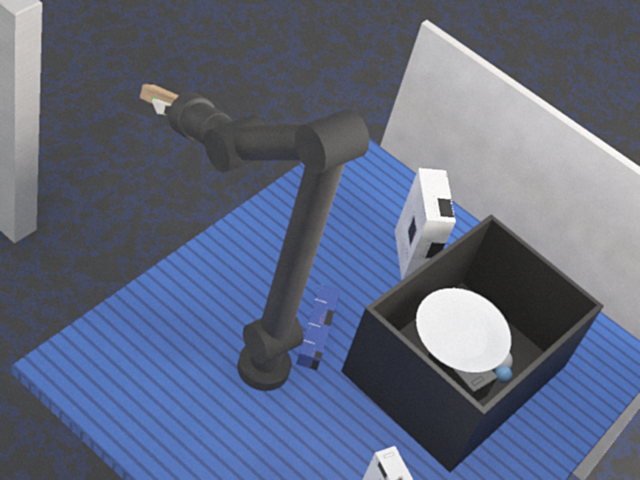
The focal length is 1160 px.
What distance is there between the box @ 318,327 and the plate @ 463,330?
1.0 feet
Checking: how far is the plate @ 463,330 from my camera right now?
7.5 feet
Let me know the depth of the box @ 318,327.
7.8 feet
Compute the depth of point 342,143 in camera coordinates.
5.9 feet
How long would a straight line from point 374,395 to point 497,327 be?
0.9 feet
How far away from the viewer does point 102,421 sit?
7.2 feet
